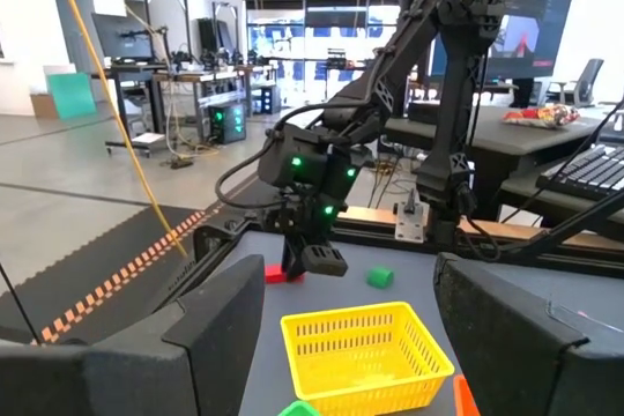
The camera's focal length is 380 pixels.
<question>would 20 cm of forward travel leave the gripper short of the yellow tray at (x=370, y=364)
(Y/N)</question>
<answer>Y</answer>
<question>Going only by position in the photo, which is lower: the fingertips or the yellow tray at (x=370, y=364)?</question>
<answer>The yellow tray at (x=370, y=364)</answer>
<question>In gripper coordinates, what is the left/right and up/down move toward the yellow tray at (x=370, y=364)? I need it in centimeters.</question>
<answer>Right by 5.6 cm / down by 25.8 cm</answer>
